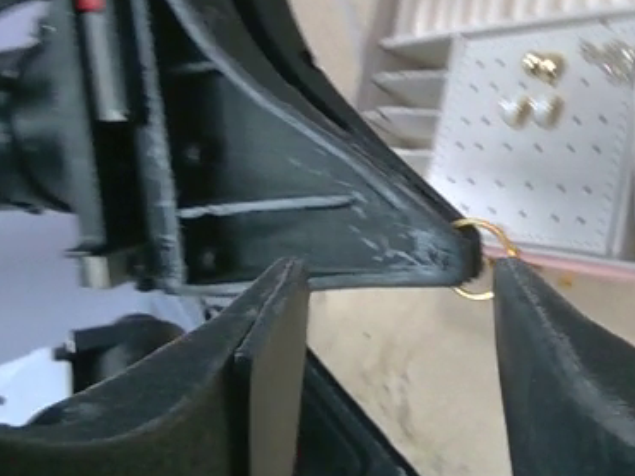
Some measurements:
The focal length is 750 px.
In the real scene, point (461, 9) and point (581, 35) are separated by 8 cm, point to point.
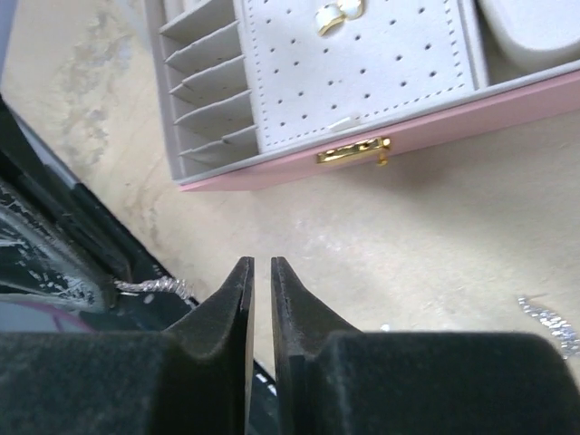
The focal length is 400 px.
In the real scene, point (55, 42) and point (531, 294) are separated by 52 cm, point to point.
